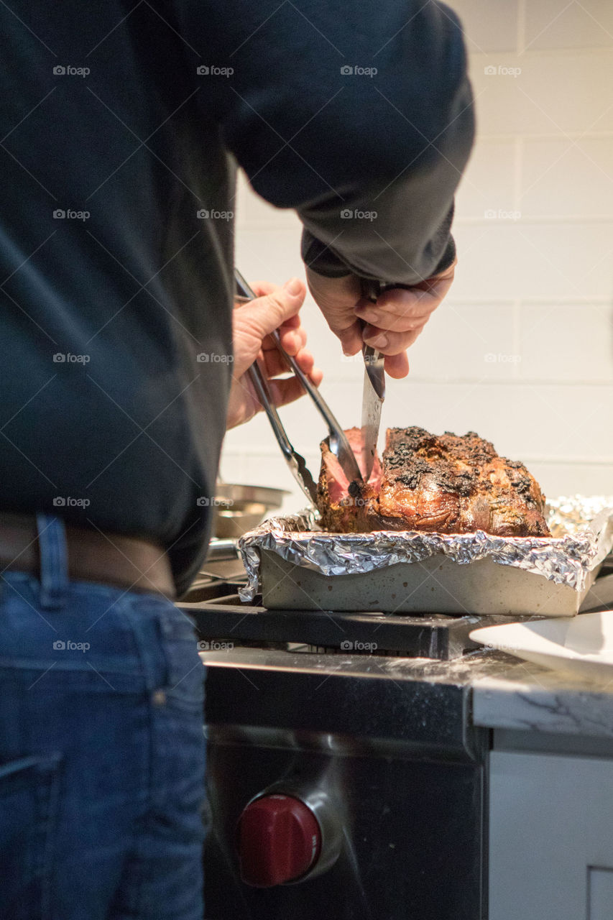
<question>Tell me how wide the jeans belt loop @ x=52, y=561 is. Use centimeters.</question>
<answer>The jeans belt loop @ x=52, y=561: about 1.7 centimeters.</answer>
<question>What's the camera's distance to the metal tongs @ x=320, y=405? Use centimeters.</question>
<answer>About 112.4 centimeters from the camera.</answer>
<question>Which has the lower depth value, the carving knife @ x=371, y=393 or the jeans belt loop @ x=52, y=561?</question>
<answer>The jeans belt loop is closer to the camera.</answer>
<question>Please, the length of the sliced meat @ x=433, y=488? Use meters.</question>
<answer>Looks like 0.209 meters.</answer>
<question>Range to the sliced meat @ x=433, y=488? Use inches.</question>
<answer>Depth: 41.0 inches.</answer>
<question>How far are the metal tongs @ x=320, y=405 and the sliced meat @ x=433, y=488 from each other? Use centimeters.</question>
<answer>Roughly 15.4 centimeters.</answer>
